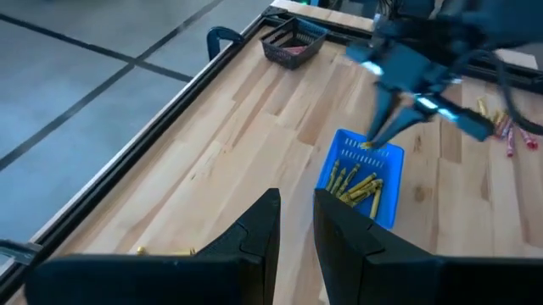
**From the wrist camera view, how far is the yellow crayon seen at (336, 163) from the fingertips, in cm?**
39.2

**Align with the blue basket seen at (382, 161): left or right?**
right

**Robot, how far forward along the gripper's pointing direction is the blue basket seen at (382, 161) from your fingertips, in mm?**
348

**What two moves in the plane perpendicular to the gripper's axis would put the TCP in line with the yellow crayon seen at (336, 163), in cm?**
right: 10.0, then down: 12.6

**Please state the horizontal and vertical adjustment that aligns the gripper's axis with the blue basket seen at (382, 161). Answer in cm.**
right: 17.8, then down: 11.8

